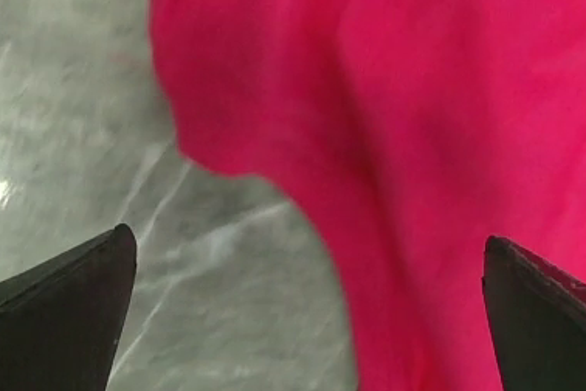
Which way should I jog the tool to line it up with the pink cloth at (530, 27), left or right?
right
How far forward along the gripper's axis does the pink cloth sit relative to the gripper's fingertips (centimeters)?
12.0
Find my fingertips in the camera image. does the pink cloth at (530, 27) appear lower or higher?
higher
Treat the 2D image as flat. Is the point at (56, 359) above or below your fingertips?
below
